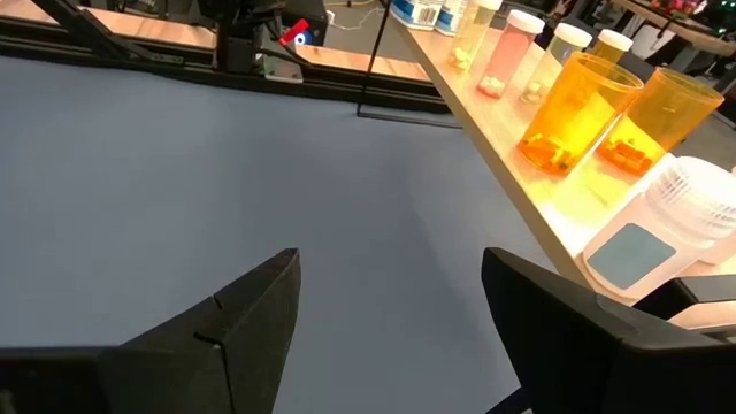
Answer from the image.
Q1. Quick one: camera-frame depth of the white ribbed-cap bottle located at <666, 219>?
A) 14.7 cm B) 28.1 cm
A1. A) 14.7 cm

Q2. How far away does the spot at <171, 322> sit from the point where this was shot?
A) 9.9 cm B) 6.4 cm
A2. B) 6.4 cm

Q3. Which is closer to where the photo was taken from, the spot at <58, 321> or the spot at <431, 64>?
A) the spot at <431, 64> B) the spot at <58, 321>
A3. B) the spot at <58, 321>

